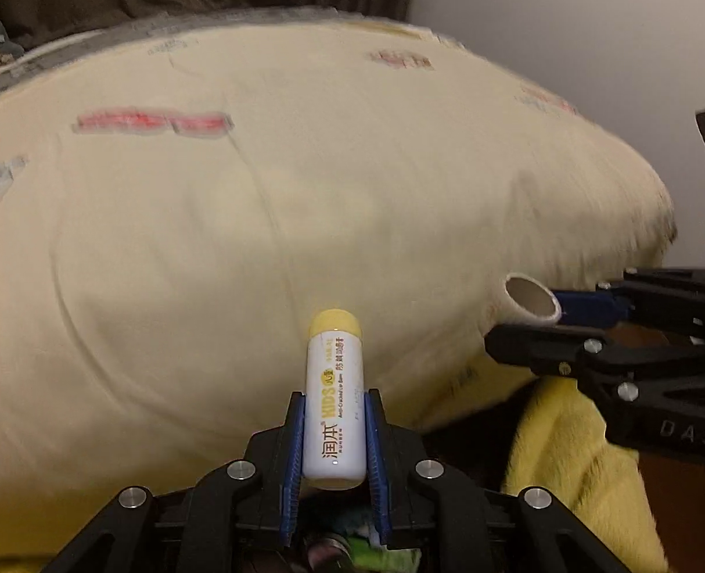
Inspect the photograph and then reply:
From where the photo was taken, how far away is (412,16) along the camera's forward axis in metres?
1.597

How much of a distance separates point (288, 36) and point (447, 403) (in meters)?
0.567

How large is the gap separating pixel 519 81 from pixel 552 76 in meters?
0.953

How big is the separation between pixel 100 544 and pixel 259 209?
139 millimetres

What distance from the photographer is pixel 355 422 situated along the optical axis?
0.316 feet

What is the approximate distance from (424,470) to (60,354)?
13.5 cm

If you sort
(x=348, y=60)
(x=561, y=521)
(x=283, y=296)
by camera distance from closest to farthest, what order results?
1. (x=561, y=521)
2. (x=283, y=296)
3. (x=348, y=60)

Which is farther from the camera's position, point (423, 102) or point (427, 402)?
point (423, 102)

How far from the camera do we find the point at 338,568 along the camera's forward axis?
36.9 cm

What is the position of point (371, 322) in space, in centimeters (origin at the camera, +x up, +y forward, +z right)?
(-1.6, 15.9, 0.8)

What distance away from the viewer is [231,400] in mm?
134

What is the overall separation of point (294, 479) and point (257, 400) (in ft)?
0.233

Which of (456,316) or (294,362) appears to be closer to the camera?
(294,362)

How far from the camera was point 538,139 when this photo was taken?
0.945ft

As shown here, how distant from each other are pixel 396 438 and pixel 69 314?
129 mm

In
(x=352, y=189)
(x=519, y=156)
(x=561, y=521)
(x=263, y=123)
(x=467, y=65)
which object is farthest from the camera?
(x=467, y=65)

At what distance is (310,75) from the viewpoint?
1.010 ft

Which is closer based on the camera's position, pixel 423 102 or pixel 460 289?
pixel 460 289

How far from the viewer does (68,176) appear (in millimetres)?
154

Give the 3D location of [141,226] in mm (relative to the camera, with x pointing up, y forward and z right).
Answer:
(28, 137, -92)

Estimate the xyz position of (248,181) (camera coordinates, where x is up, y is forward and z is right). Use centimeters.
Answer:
(5.2, 16.5, -5.0)

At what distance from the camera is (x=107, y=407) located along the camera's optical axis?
109 mm

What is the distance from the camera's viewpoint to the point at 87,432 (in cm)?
10.5
